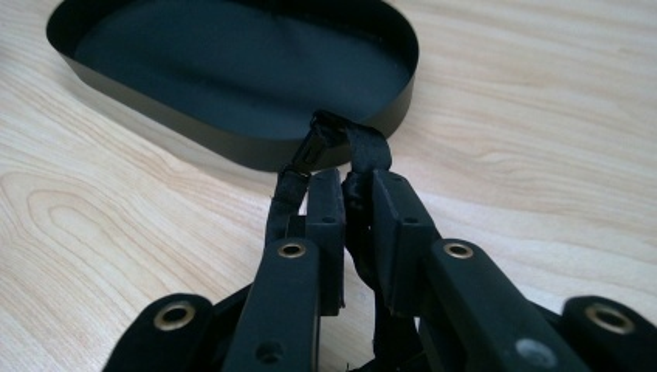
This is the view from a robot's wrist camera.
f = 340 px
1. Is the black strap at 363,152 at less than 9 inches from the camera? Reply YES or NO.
YES
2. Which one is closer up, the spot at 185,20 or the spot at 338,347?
the spot at 338,347
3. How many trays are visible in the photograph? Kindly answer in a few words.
There is one tray.
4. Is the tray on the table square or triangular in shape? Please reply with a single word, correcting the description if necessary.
Oval
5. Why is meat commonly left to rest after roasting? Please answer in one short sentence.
Resting allows the meat to retain more of its juices when it is sliced.
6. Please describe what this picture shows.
A black robotic gripper holds a dark strap above a light wooden surface, with a shallow black tray nearby.
